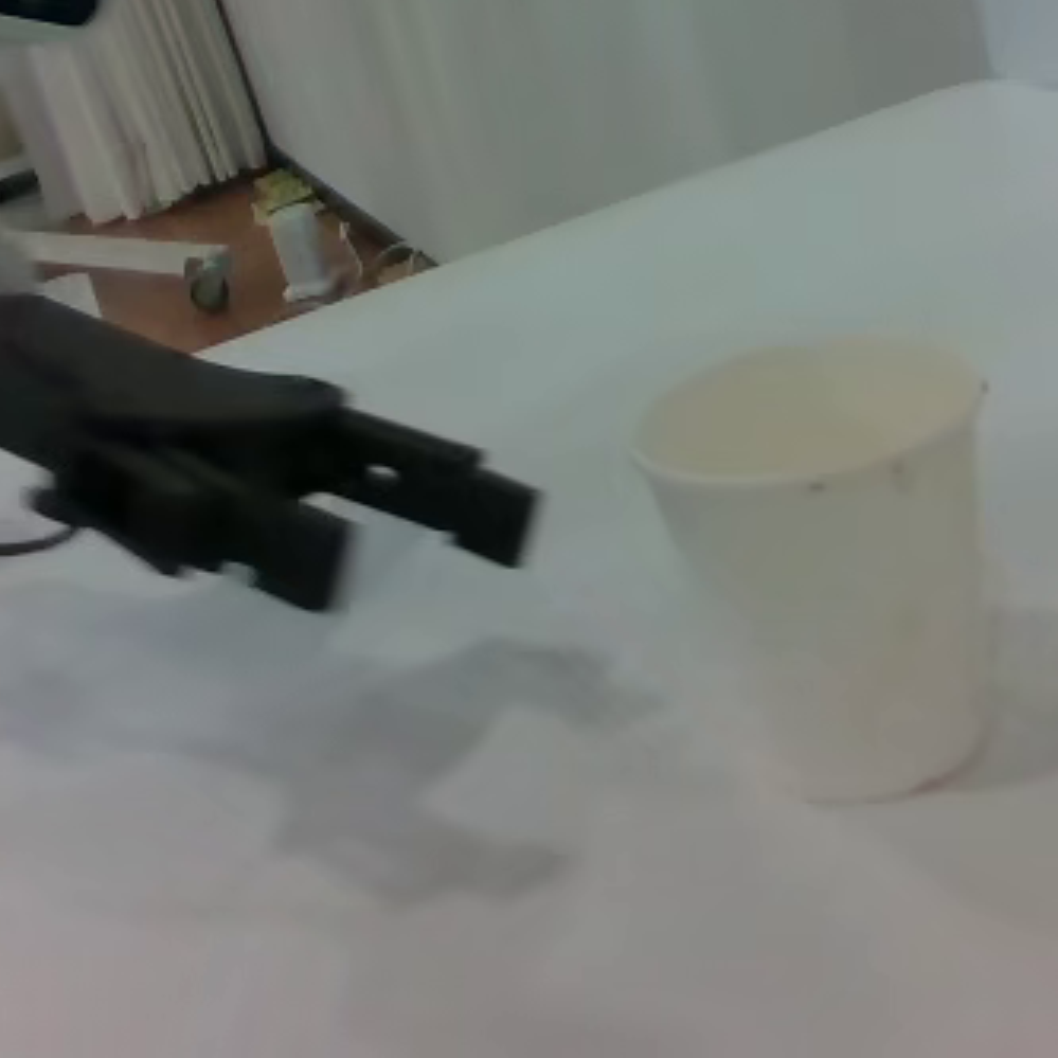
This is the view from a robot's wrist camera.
### Which side of the cup do I nudge, left or right, so it ends up farther from the middle of the image?
Left

### Suppose the picture is rotated 270 degrees clockwise. Is the cup then in the top or bottom half?
Top

